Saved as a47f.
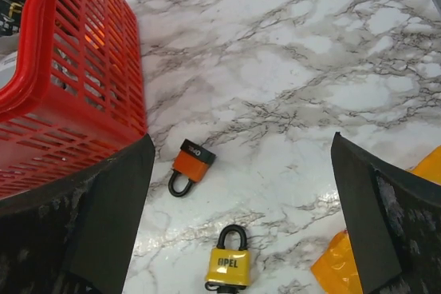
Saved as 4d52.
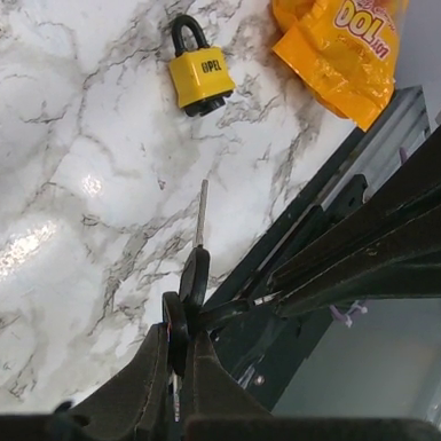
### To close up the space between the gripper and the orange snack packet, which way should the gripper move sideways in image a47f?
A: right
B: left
A: right

